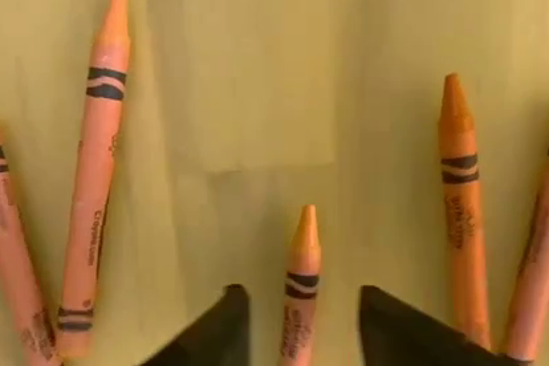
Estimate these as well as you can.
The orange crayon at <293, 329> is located 0.4 inches from the end effector's fingertips.
